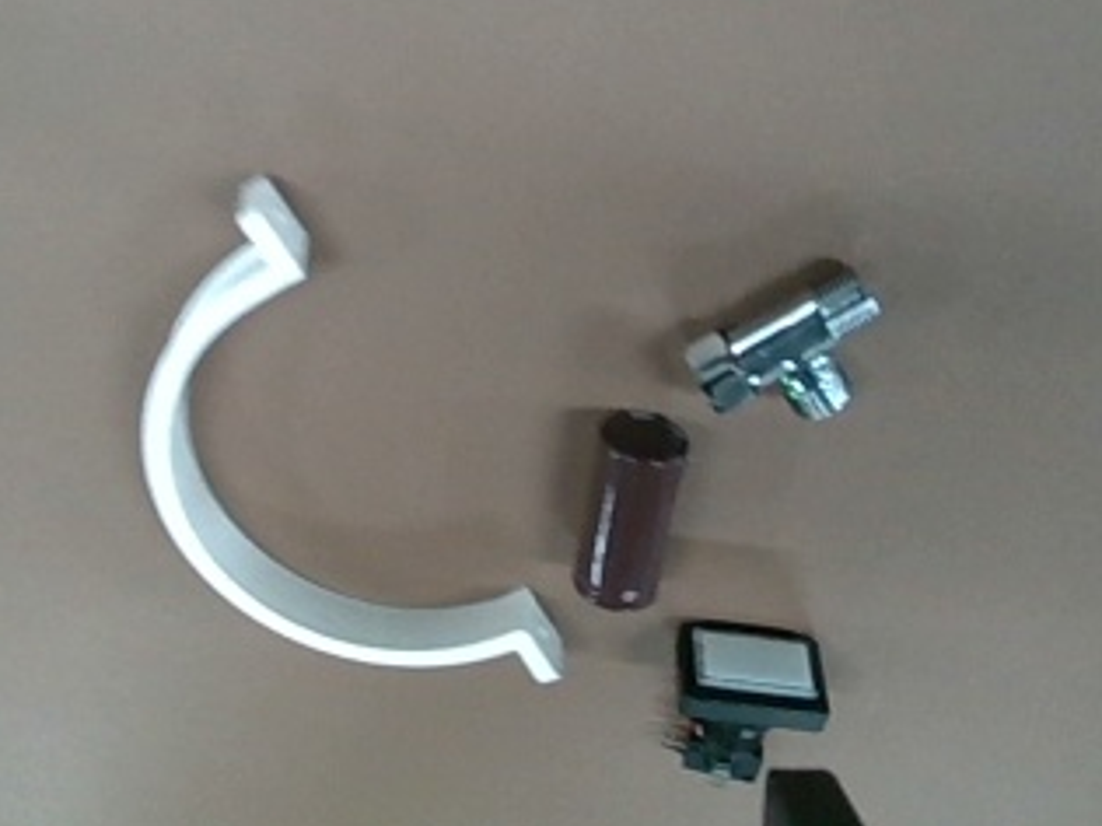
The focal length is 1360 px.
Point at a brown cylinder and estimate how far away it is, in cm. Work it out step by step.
Location: (638, 505)
Endpoints: (613, 610), (649, 414)
Size in pixels = √((649 - 613)² + (610 - 414)²) = 199 px
Real size ≈ 6.8 cm
Depth = focal length × real size / size in pixels = 1360 × 6.8 / 199 = 46.5 cm
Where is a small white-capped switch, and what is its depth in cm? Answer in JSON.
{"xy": [750, 684], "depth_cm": 46.1}
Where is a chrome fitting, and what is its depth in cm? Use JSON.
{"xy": [788, 341], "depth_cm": 41.1}
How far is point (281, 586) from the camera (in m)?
0.477
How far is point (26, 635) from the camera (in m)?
0.507
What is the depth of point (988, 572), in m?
0.467
